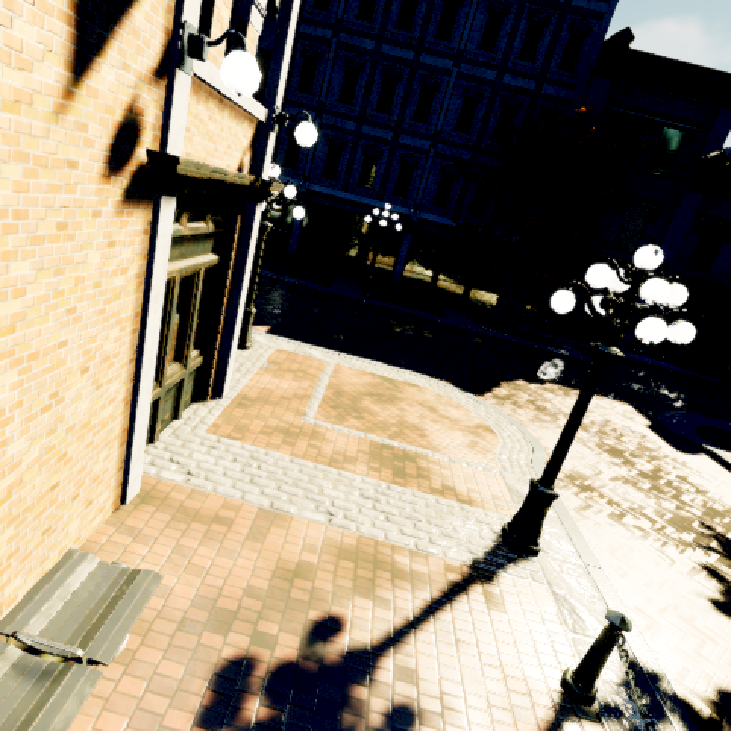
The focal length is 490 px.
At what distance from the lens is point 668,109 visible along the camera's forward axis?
1983cm

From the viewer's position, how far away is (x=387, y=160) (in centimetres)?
2098

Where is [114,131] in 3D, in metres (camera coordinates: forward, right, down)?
(3.17, -1.68, -1.56)

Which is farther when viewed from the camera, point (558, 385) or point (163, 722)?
point (558, 385)

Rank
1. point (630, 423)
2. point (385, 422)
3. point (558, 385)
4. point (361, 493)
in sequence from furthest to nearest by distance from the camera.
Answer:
point (558, 385) → point (630, 423) → point (385, 422) → point (361, 493)

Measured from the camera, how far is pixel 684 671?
507 centimetres

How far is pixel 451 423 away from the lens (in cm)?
950

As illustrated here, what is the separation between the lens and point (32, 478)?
3.21m

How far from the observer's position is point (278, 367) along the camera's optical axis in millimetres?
9756

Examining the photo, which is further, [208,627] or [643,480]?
[643,480]

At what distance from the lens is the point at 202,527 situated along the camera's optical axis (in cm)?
485

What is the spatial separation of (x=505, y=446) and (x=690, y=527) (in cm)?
309

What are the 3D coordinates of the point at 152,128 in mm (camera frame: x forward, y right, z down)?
(3632, -1630, -1802)

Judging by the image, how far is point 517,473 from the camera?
8041mm

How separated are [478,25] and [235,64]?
20207 mm

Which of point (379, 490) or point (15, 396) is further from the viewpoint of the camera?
point (379, 490)

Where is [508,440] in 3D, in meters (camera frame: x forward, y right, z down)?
(9.58, 2.75, 1.47)

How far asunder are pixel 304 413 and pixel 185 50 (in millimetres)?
5410

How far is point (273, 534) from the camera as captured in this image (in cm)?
506

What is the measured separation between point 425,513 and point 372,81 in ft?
63.7

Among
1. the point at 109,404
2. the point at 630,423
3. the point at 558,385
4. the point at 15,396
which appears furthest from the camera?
the point at 558,385

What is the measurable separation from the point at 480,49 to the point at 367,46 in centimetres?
445

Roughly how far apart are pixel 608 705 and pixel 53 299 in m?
5.37
